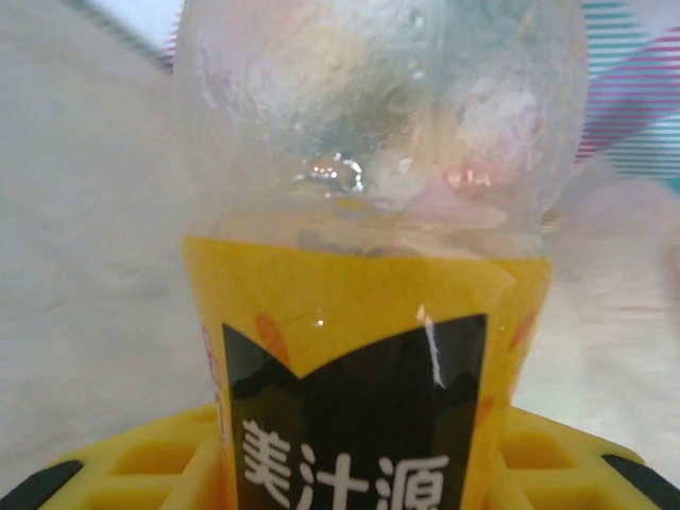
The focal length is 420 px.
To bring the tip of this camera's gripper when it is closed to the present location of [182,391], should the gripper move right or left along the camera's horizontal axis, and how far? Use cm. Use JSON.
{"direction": "left", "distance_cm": 12.7}

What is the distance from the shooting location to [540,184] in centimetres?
35.5

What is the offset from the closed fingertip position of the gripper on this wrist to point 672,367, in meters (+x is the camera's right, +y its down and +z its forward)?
(0.190, 0.027, 0.140)

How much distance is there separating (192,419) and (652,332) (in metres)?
0.269

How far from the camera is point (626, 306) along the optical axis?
0.255 metres

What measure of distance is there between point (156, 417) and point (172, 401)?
0.017 m

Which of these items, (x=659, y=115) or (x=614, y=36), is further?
(x=659, y=115)

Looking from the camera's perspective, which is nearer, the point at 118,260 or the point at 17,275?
the point at 17,275

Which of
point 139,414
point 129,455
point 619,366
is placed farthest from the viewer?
point 139,414

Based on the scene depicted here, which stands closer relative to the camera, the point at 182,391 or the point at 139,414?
the point at 139,414

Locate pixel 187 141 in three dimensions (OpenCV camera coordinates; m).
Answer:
(-0.156, -0.122, 0.444)

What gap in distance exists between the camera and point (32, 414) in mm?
282

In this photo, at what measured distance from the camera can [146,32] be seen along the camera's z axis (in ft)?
1.477

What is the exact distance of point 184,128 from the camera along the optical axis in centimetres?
44.7

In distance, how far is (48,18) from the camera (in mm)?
399

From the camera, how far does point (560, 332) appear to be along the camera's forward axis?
0.949 ft

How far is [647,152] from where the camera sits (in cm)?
45.5

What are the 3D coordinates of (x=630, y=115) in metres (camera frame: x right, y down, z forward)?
(0.306, -0.145, 0.425)

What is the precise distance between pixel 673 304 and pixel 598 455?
236 millimetres

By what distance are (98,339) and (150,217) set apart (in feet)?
0.394

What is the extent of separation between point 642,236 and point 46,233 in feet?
1.415

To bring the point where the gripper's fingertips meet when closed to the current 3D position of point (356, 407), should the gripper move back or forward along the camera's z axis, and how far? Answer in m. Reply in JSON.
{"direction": "back", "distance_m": 0.047}

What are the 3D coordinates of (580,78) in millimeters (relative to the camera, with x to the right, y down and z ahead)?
(239, -173, 399)

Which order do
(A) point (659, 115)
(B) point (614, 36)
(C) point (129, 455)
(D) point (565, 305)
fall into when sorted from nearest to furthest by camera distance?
(C) point (129, 455) < (D) point (565, 305) < (B) point (614, 36) < (A) point (659, 115)

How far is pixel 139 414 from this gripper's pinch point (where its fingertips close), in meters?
0.288

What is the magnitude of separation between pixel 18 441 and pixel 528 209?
0.407 m

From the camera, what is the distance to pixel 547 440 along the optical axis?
0.069m
